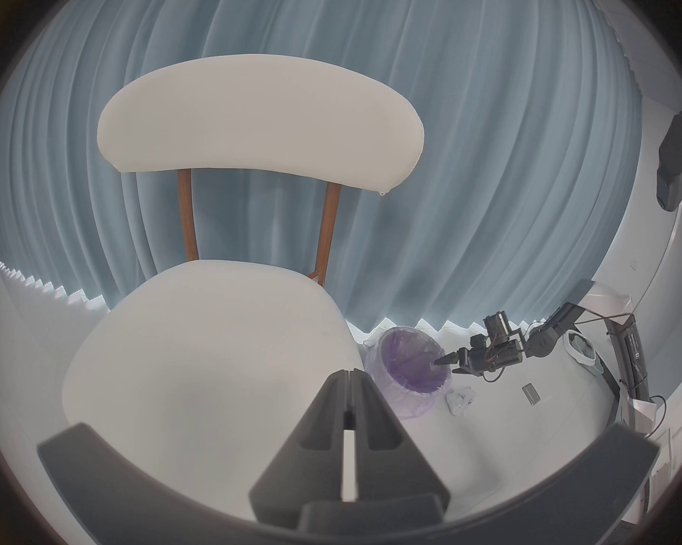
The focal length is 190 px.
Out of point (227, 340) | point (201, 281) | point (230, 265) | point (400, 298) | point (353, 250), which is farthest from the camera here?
point (400, 298)

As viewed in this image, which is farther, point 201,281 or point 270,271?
point 270,271

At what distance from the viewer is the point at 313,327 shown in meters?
0.267

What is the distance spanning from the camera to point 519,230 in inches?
24.96

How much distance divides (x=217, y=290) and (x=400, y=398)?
1.536ft

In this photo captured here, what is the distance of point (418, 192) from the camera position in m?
0.478

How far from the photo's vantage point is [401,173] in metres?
0.232

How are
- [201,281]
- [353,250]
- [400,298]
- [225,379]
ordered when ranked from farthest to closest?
[400,298] > [353,250] > [201,281] > [225,379]

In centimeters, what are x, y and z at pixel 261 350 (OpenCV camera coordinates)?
(-9.8, 9.6, 21.9)

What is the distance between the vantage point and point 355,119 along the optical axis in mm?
214

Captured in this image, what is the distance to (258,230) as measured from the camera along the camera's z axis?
51.2 centimetres

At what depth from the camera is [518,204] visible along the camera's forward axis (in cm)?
54.5

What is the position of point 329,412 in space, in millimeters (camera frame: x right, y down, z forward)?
(-4, 51, 61)

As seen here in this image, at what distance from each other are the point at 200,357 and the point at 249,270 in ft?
0.611

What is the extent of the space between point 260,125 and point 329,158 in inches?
4.49

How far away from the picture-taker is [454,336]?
923 mm

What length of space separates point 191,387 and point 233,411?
5.5 centimetres

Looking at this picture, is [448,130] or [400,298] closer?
[448,130]

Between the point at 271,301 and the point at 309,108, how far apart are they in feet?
0.937

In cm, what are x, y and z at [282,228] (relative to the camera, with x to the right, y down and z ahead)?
(-14.9, -11.2, 47.3)

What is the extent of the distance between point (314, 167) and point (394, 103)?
0.150 metres

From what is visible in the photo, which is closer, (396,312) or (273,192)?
(273,192)

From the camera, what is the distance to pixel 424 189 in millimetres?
468
